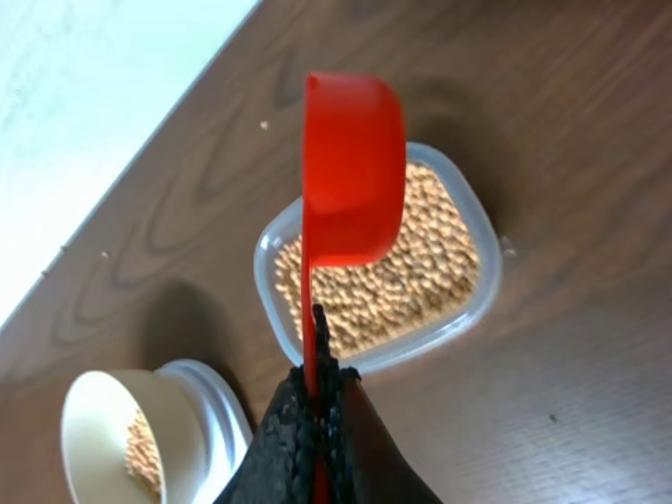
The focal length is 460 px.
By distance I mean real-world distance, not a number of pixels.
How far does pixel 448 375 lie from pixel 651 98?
20.8 cm

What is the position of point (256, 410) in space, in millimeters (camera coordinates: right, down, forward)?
(-76, 152, 432)

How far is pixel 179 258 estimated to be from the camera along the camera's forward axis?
0.486 m

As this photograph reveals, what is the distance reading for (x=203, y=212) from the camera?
463mm

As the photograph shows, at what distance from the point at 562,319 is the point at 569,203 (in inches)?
2.80

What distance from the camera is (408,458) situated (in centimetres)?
34.8

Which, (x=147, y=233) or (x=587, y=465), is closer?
(x=587, y=465)

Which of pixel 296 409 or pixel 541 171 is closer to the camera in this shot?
pixel 296 409

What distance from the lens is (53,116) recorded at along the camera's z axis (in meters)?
0.412

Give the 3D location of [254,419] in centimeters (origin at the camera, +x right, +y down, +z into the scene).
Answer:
(-8.0, 16.2, 43.5)

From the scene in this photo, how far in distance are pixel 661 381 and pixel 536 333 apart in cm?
6.6

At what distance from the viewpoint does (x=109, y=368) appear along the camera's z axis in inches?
22.61

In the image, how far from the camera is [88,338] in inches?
23.65

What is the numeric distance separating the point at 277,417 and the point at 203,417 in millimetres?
374

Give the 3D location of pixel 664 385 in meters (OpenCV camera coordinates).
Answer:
(0.181, 0.074, 0.262)

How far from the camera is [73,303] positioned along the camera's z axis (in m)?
0.620

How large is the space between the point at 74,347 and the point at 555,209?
63.1cm

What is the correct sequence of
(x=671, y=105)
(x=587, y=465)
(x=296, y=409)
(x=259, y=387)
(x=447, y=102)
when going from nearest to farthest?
(x=296, y=409) → (x=671, y=105) → (x=587, y=465) → (x=447, y=102) → (x=259, y=387)

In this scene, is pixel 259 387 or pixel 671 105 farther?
pixel 259 387

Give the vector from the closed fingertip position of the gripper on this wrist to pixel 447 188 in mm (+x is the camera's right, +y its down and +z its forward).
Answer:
(66, -69, 157)

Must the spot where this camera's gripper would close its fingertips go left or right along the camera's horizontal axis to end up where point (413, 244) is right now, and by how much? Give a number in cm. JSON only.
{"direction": "right", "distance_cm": 5.5}

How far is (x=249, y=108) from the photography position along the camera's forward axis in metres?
0.422

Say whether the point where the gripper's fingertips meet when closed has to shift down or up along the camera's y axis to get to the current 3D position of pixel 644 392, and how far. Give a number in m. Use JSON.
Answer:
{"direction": "down", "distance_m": 0.045}

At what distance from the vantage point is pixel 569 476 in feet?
0.948

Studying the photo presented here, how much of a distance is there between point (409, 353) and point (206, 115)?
32.1 cm

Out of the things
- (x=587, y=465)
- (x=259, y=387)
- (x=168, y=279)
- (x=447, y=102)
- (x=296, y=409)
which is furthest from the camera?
(x=168, y=279)

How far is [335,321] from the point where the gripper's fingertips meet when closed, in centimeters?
22.0
